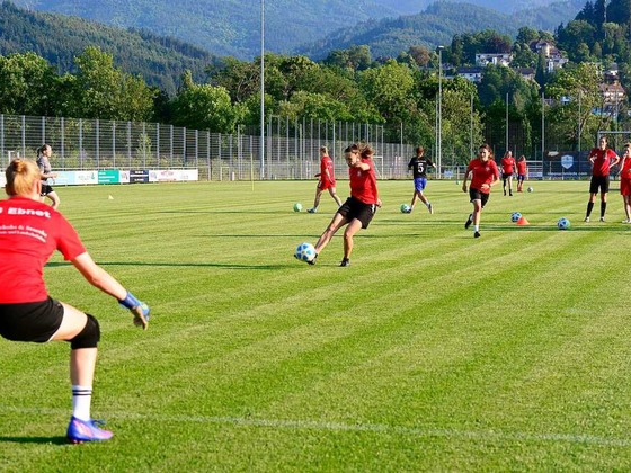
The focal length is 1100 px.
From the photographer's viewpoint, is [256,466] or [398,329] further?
[398,329]

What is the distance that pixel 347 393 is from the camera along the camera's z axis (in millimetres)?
7674

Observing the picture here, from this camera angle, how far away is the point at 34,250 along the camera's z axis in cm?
623

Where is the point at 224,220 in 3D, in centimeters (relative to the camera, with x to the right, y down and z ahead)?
(-220, -40, 2663)

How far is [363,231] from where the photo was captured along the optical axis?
884 inches

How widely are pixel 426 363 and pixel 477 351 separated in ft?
2.16

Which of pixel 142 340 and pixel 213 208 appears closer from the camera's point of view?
pixel 142 340

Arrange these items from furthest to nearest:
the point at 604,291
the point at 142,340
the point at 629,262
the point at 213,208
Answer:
the point at 213,208
the point at 629,262
the point at 604,291
the point at 142,340

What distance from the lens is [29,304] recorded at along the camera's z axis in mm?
6203

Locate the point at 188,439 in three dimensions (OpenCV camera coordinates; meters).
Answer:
(-0.75, 1.21, 6.53)

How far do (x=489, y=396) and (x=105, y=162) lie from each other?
54.1 metres

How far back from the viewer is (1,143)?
51670mm

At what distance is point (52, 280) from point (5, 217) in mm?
7819

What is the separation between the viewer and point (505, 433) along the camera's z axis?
21.9ft

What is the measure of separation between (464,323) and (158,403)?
4125mm

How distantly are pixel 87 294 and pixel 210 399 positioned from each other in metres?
5.47

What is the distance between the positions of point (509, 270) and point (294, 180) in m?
62.5

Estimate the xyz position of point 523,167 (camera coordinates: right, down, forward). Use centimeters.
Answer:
(957, -319, 5043)

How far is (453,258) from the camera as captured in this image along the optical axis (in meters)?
17.0

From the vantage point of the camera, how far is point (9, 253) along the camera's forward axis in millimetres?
6173

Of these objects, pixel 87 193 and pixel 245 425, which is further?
pixel 87 193

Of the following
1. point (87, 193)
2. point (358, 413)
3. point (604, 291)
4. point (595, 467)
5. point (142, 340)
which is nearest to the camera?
point (595, 467)

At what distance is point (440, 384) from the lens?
314 inches
